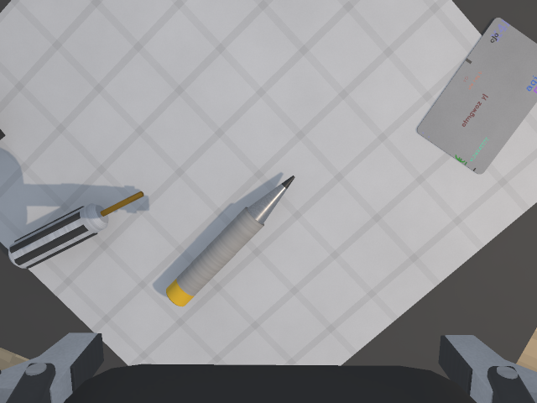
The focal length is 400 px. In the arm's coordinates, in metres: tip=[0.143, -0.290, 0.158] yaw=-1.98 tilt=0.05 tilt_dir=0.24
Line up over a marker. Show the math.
Marker: pixel (224, 247)
Where the gripper would land: (277, 233)
Error right in the picture ≈ -0.034 m
Error up in the picture ≈ -0.006 m
Picture right, in the arm's axes = (cos(yaw), sin(yaw)) = (cos(-1.98), sin(-1.98)) = (-0.398, -0.917)
Picture up, in the arm's axes = (-sin(yaw), cos(yaw)) = (0.917, -0.398)
Move = error right × picture right + error up × picture up = -0.034 × (-0.398, -0.917) + (-0.006) × (0.917, -0.398) = (0.008, 0.034) m
Target = tip + move = (0.143, -0.290) + (0.008, 0.034) = (0.151, -0.256) m
Length of the move = √(0.008² + 0.034²) = 0.035 m
Lined up already (within 0.02 m)? 0.035 ≥ 0.02, so no
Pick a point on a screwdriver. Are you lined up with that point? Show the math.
Screwdriver: pixel (63, 233)
Where the gripper would land: (277, 233)
Error right in the picture ≈ -0.141 m
Error up in the picture ≈ 0.002 m
Picture right, in the arm's axes = (cos(yaw), sin(yaw)) = (cos(-1.98), sin(-1.98)) = (-0.398, -0.917)
Picture up, in the arm's axes = (-sin(yaw), cos(yaw)) = (0.917, -0.398)
Move = error right × picture right + error up × picture up = -0.141 × (-0.398, -0.917) + 0.002 × (0.917, -0.398) = (0.058, 0.129) m
Target = tip + move = (0.143, -0.290) + (0.058, 0.129) = (0.201, -0.161) m
Length of the move = √(0.058² + 0.129²) = 0.141 m
Lined up (within 0.02 m)? 0.141 ≥ 0.02, so no
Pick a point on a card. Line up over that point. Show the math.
Card: pixel (485, 98)
Where the gripper would land: (277, 233)
Error right in the picture ≈ 0.134 m
Error up in the picture ≈ 0.091 m
Picture right, in the arm's axes = (cos(yaw), sin(yaw)) = (cos(-1.98), sin(-1.98)) = (-0.398, -0.917)
Picture up, in the arm's axes = (-sin(yaw), cos(yaw)) = (0.917, -0.398)
Move = error right × picture right + error up × picture up = 0.134 × (-0.398, -0.917) + 0.091 × (0.917, -0.398) = (0.030, -0.159) m
Target = tip + move = (0.143, -0.290) + (0.030, -0.159) = (0.173, -0.449) m
Length of the move = √(0.030² + (-0.159)²) = 0.162 m
Lined up already (within 0.02 m)? 0.162 ≥ 0.02, so no
